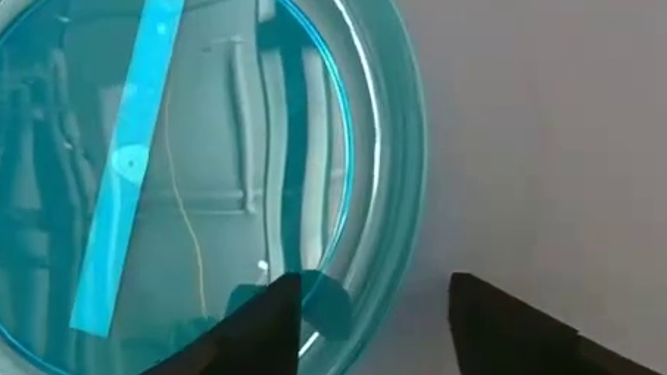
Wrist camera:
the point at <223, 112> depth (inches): 5.0
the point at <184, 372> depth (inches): 2.4
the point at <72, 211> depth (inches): 5.2
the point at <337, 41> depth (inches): 4.9
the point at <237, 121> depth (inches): 5.0
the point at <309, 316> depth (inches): 4.5
